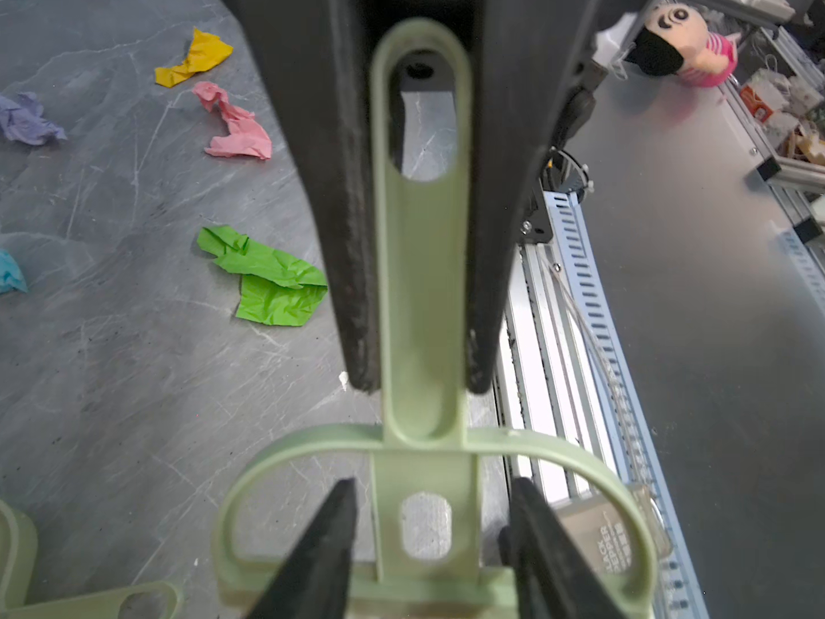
> If the pink wad @ column 247, row 140 should be pushed away from the pale green dustpan @ column 426, row 453, do the fingers go on its left or right side in the camera image? Answer in JSON.
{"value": "right"}
> Would shoving the pink wad @ column 247, row 140 leftward bring it closer to the middle of the picture? Answer in JSON.
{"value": "no"}
> With focus locked on the pink wad @ column 247, row 140, does the pale green dustpan @ column 426, row 453 sit behind the focus or in front of the focus? Answer in JSON.
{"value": "in front of the focus"}
